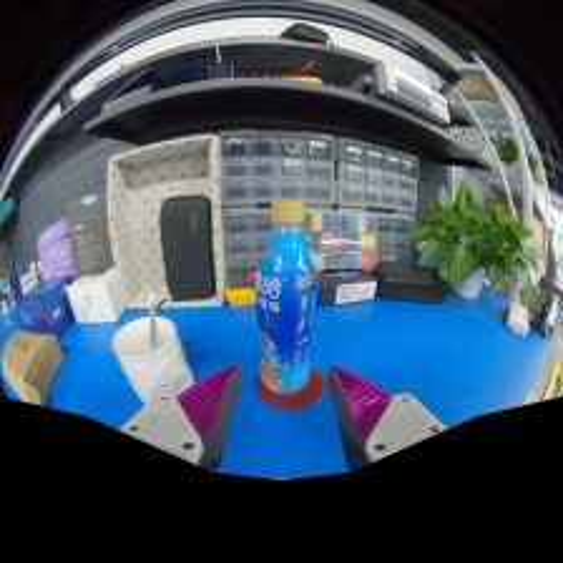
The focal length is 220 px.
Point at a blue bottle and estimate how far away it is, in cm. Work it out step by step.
Position in the image: (285, 277)
Opposite edges: (257, 297), (315, 297)
Apparent size = 315 - 257 = 58 px
Real size: about 5.3 cm
Distance from the camera = focal length * real size / apparent size = 220 * 5.3 / 58 = 20.1 cm
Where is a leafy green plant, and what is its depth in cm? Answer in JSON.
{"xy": [461, 235], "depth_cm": 37.6}
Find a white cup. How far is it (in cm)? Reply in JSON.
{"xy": [164, 370], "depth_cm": 18.9}
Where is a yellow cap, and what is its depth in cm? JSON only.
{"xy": [295, 212], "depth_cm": 17.6}
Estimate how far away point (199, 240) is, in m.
0.400
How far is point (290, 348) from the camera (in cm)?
21.0
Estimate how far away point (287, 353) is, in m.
0.212
